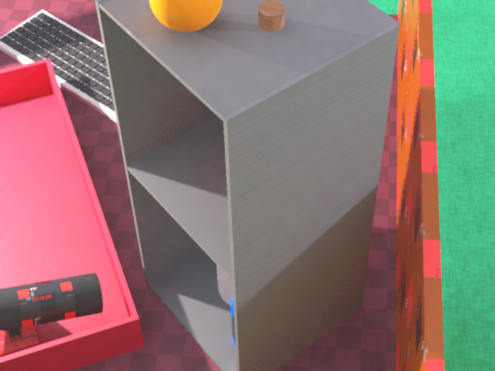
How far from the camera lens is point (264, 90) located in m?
0.906

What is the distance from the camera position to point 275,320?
1212 mm

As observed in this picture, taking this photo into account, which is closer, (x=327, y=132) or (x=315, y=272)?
(x=327, y=132)

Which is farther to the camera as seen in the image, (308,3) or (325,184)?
(325,184)

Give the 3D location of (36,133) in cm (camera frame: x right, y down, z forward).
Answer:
(-37.9, -9.4, 163.2)

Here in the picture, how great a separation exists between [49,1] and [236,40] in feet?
3.412

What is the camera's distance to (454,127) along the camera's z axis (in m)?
2.760

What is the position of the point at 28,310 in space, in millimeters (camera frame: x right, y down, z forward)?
(-305, 174, 1265)

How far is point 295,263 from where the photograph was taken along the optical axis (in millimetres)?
1150

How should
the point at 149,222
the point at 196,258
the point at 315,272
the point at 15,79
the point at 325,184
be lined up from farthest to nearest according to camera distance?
the point at 15,79 → the point at 196,258 → the point at 149,222 → the point at 315,272 → the point at 325,184

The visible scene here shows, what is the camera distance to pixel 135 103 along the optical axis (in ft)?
3.746

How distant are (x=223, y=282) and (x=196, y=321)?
0.247ft

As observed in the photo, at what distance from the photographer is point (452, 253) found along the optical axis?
8.028ft

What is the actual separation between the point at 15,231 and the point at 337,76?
0.736 metres

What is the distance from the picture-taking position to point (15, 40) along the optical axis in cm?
178.7

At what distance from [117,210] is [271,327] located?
41.4 cm

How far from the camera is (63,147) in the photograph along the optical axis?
5.274 feet
